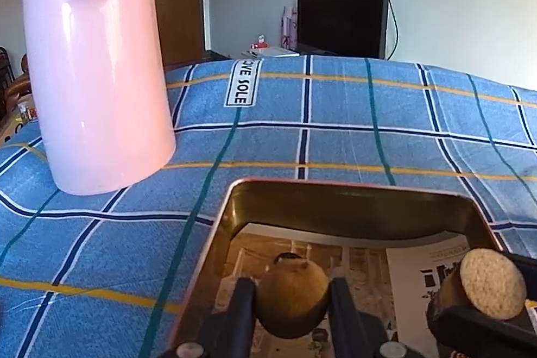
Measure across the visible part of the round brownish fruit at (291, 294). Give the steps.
Physical span ~ 2.4 cm
Opposite edges: (256, 294), (328, 296)
Span in pixels = sqrt((328 - 256)**2 + (296 - 294)**2) = 72 px
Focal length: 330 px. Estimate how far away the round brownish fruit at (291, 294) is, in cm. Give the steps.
Distance from the camera = focal length * physical span / span in pixels = 330 * 2.4 / 72 = 11.0 cm
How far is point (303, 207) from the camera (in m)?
0.20
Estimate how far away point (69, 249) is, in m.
0.20
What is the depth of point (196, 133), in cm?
34.8
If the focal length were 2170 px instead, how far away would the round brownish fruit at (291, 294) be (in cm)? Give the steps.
Distance from the camera = focal length * physical span / span in pixels = 2170 * 2.4 / 72 = 72.3 cm
